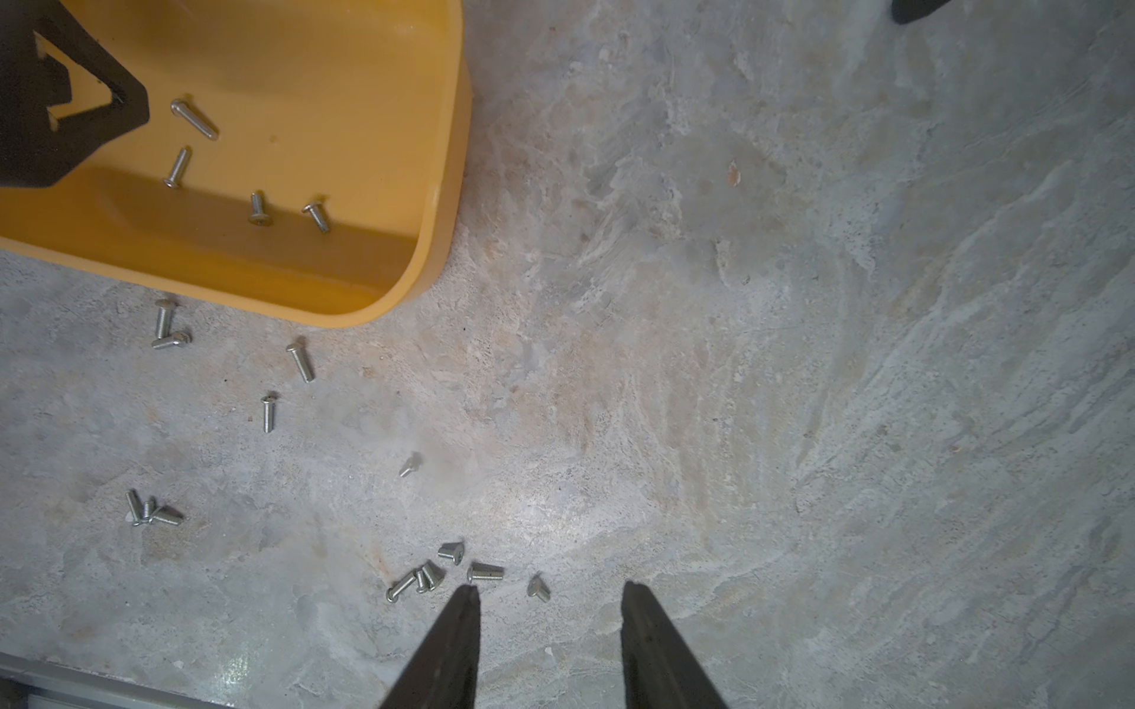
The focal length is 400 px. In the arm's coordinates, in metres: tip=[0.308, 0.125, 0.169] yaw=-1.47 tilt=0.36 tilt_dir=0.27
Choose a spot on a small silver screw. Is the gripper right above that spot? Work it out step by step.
Small silver screw: at (313, 208)
Spot straight below the gripper: (568, 431)
Gap right in the picture ~ -0.153 m
Gap up in the picture ~ 0.126 m
Picture right, in the arm's axes = (cos(yaw), sin(yaw)) = (cos(-1.47), sin(-1.47)) = (0.101, -0.995)
Picture up, in the arm's axes = (-sin(yaw), cos(yaw)) = (0.995, 0.101)
Move = gap right * picture right + gap up * picture up = -0.153 * (0.101, -0.995) + 0.126 * (0.995, 0.101) = (0.110, 0.165) m
Goal = tip + move = (0.308, 0.125) + (0.110, 0.165) = (0.418, 0.290) m
Length of the move = sqrt(0.110**2 + 0.165**2) = 0.198 m
Lined up (within 0.02 m)? 0.198 >= 0.02, so no
